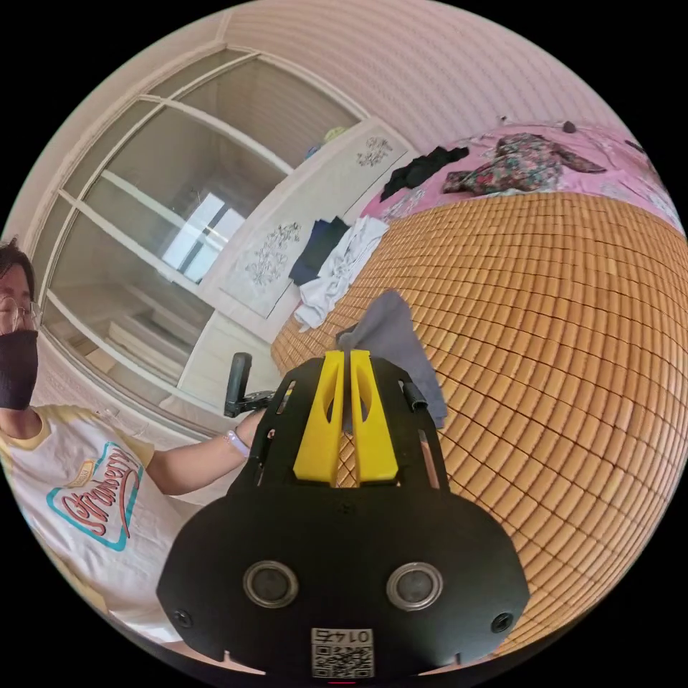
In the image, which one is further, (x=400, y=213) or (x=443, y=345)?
(x=400, y=213)

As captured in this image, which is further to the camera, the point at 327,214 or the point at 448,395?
the point at 327,214

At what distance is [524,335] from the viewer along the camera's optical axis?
233 mm

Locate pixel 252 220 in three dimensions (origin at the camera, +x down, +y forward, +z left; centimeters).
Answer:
(-74.1, 93.9, 52.2)

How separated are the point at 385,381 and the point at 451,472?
9.50 inches

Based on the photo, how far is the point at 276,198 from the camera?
94.3 cm

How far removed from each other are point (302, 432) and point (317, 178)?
1.42 metres

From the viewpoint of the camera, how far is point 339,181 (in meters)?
1.02

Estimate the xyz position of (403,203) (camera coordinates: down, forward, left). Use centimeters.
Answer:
(-74.6, 83.6, -30.0)

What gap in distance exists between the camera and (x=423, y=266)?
0.49 meters

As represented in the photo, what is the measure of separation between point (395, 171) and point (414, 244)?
877 millimetres

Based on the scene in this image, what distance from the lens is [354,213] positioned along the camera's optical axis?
1.12m

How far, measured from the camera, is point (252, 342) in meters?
1.24

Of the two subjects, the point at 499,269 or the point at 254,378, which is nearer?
the point at 499,269

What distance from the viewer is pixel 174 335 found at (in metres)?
1.04

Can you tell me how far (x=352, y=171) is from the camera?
1017 millimetres

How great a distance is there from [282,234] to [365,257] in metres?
0.60

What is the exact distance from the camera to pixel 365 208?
1116 millimetres

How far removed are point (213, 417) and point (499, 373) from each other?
5.622 feet

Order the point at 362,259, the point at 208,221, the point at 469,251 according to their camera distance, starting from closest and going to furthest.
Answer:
the point at 469,251 → the point at 362,259 → the point at 208,221

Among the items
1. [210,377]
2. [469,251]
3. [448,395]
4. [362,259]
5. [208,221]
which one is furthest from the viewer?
[210,377]

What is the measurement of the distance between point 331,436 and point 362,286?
0.67m

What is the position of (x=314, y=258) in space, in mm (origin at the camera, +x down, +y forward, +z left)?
(-408, 834, 129)
